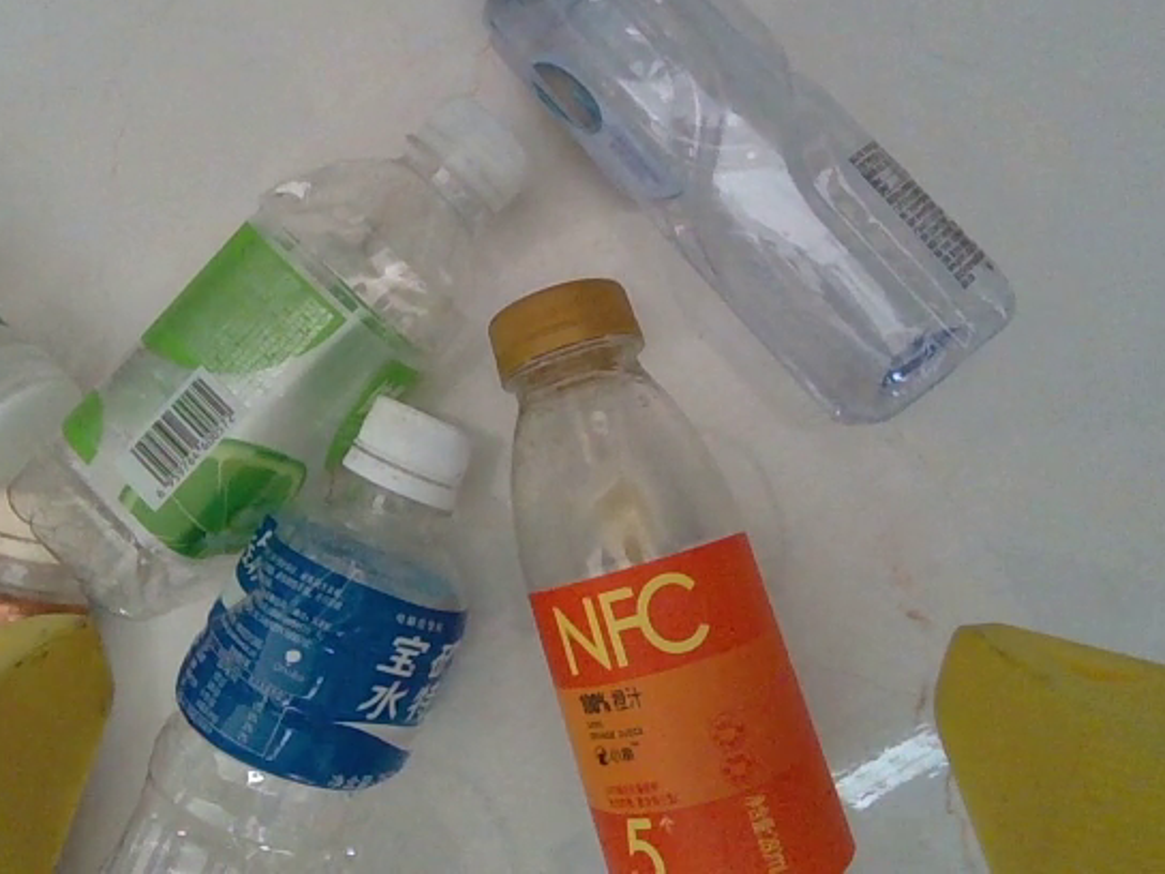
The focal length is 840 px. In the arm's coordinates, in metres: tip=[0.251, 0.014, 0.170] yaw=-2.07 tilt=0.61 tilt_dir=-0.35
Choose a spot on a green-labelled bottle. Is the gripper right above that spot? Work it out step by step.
Green-labelled bottle: at (236, 393)
Spot straight below the gripper: (564, 563)
Error right in the picture ≈ -0.080 m
Error up in the picture ≈ 0.041 m
Picture right, in the arm's axes = (cos(yaw), sin(yaw)) = (cos(-2.07), sin(-2.07)) = (-0.479, -0.878)
Picture up, in the arm's axes = (-sin(yaw), cos(yaw)) = (0.878, -0.479)
Move = error right × picture right + error up × picture up = -0.080 × (-0.479, -0.878) + 0.041 × (0.878, -0.479) = (0.074, 0.051) m
Target = tip + move = (0.251, 0.014) + (0.074, 0.051) = (0.325, 0.065) m
Length of the move = √(0.074² + 0.051²) = 0.090 m
Lined up (within 0.02 m)? 0.090 ≥ 0.02, so no
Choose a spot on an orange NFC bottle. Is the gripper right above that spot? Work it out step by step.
Orange NFC bottle: at (675, 660)
Spot straight below the gripper: (564, 563)
Error right in the picture ≈ 0.024 m
Error up in the picture ≈ -0.020 m
Picture right, in the arm's axes = (cos(yaw), sin(yaw)) = (cos(-2.07), sin(-2.07)) = (-0.479, -0.878)
Picture up, in the arm's axes = (-sin(yaw), cos(yaw)) = (0.878, -0.479)
Move = error right × picture right + error up × picture up = 0.024 × (-0.479, -0.878) + (-0.020) × (0.878, -0.479) = (-0.029, -0.011) m
Target = tip + move = (0.251, 0.014) + (-0.029, -0.011) = (0.222, 0.003) m
Length of the move = √((-0.029)² + (-0.011)²) = 0.031 m
Lined up (within 0.02 m)? 0.031 ≥ 0.02, so no
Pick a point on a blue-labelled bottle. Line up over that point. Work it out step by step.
Blue-labelled bottle: at (333, 671)
Spot straight below the gripper: (564, 563)
Error right in the picture ≈ -0.052 m
Error up in the picture ≈ -0.024 m
Picture right, in the arm's axes = (cos(yaw), sin(yaw)) = (cos(-2.07), sin(-2.07)) = (-0.479, -0.878)
Picture up, in the arm's axes = (-sin(yaw), cos(yaw)) = (0.878, -0.479)
Move = error right × picture right + error up × picture up = -0.052 × (-0.479, -0.878) + (-0.024) × (0.878, -0.479) = (0.004, 0.057) m
Target = tip + move = (0.251, 0.014) + (0.004, 0.057) = (0.255, 0.071) m
Length of the move = √(0.004² + 0.057²) = 0.057 m
Already lined up (within 0.02 m)? 0.057 ≥ 0.02, so no
